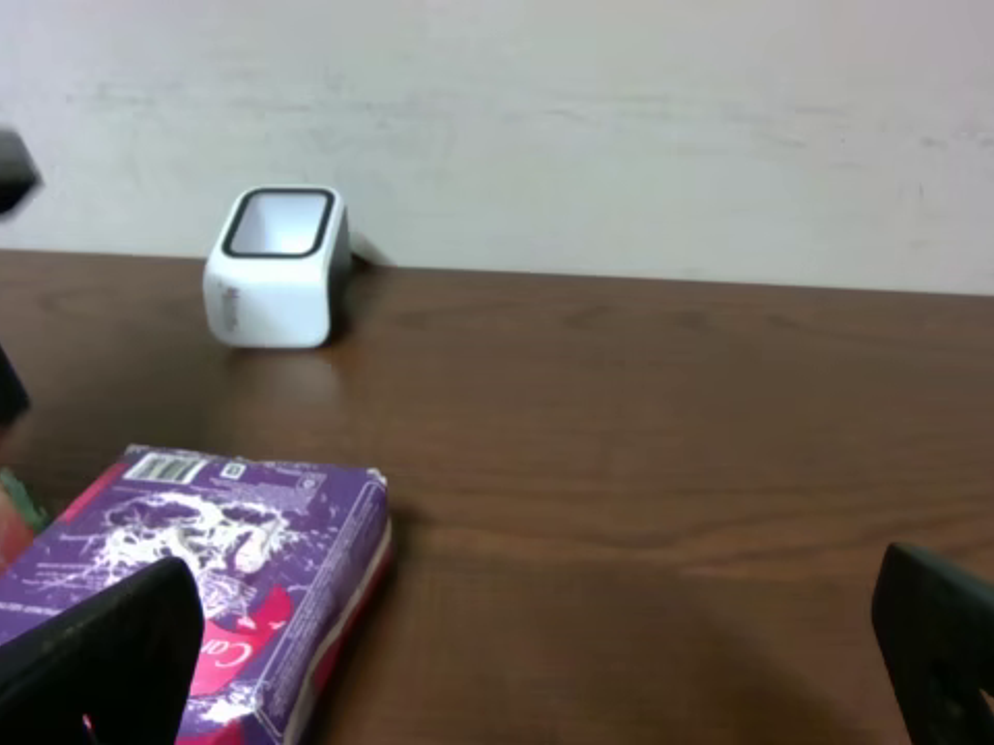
the purple box at pixel column 274, row 528 left/right of gripper:
left
the purple box at pixel column 274, row 528 forward separation from the fingertips along the gripper's pointing direction:
13 cm
